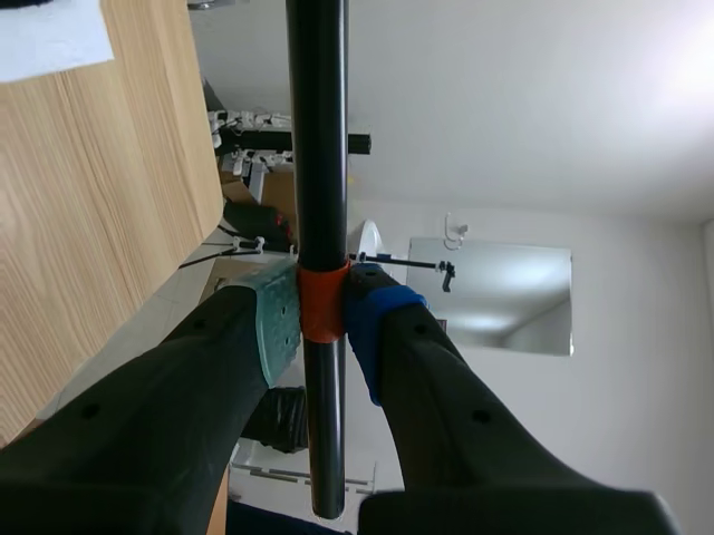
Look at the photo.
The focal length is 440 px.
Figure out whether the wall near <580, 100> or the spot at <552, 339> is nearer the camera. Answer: the wall near <580, 100>
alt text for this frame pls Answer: A gripper holds a black rod with an orange-red band around it, next to a wooden surface.
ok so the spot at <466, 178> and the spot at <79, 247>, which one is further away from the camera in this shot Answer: the spot at <466, 178>
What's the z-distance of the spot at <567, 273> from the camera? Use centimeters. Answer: about 246 centimetres
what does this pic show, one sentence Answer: It's a close-up from a gripper camera of two dark fingers pinching a black rod at its orange-red band, in a white-walled room with a wooden surface to the left.
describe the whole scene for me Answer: Two dark gripper fingers, one with a pale green pad and one with blue wrapping, are closed on a black rod at its orange-red band. A light wood surface with a white sheet-like item on it is at the left. Behind are white walls, a mirror-like rectangular panel and some clutter including cardboard boxes.
